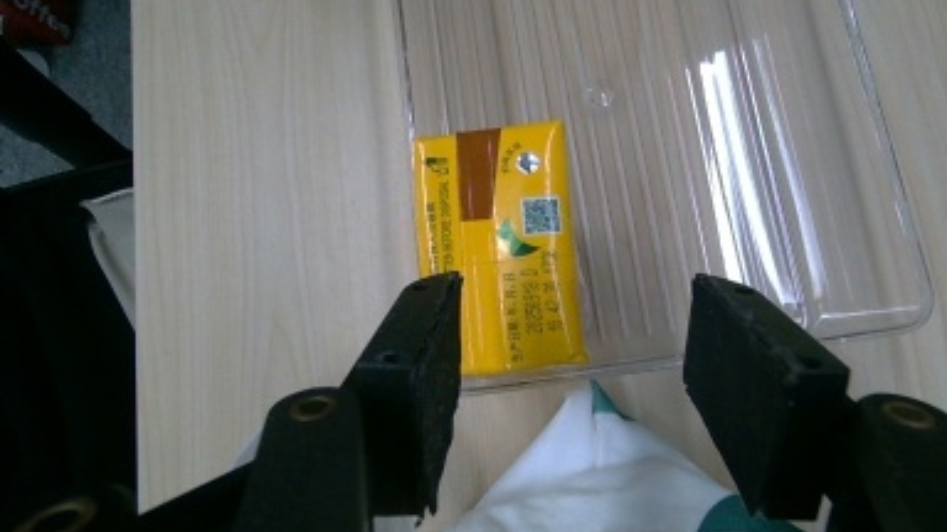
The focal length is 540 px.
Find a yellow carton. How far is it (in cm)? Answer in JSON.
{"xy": [491, 176], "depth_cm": 13.8}
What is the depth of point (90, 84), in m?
1.00
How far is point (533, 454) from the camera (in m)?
0.21
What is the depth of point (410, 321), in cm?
8.1
